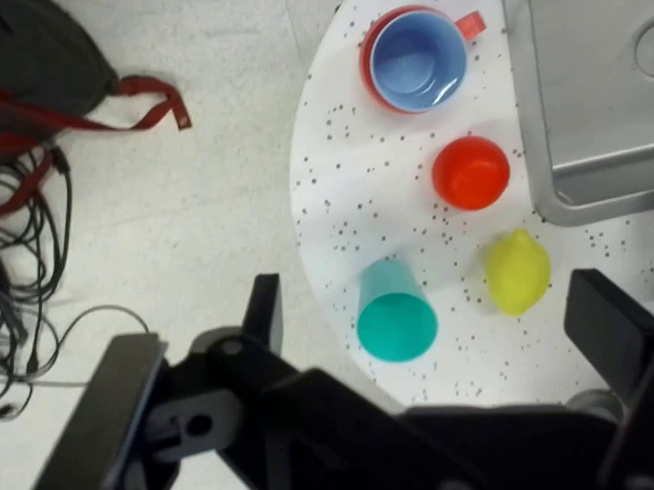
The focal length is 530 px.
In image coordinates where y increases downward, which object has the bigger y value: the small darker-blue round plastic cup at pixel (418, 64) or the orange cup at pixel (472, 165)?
the orange cup
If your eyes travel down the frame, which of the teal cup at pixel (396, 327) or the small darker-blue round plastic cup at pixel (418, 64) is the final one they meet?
the teal cup
